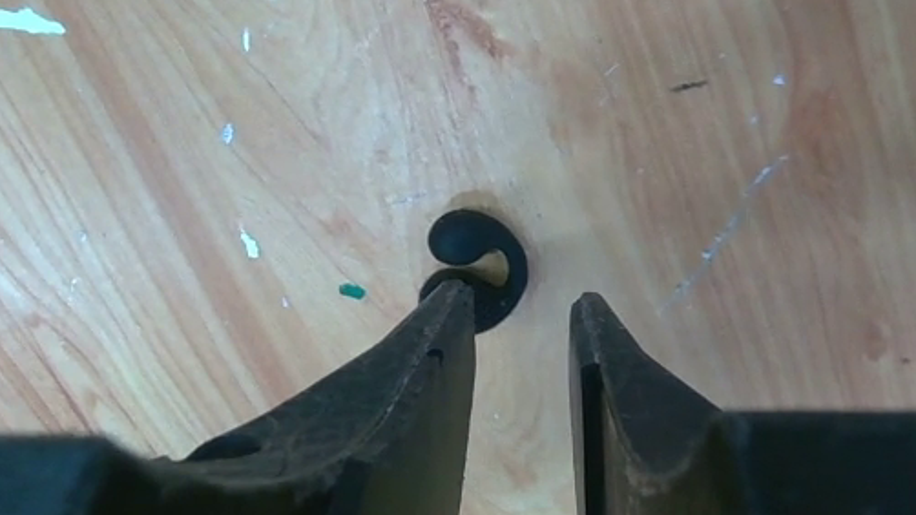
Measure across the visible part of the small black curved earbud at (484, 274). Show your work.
Real size ≈ 2.4 cm
Edges: (427, 241), (520, 295)
Size in pixels = √((520 - 427)² + (295 - 241)²) = 108 px
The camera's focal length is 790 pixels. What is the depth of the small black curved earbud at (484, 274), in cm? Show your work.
Distance = focal length × real size / size in pixels = 790 × 2.4 / 108 = 17.6 cm
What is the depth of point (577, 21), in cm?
15.1
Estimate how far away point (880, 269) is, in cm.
16.6
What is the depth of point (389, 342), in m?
0.115
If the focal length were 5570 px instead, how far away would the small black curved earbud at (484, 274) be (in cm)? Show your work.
Distance = focal length × real size / size in pixels = 5570 × 2.4 / 108 = 123.8 cm
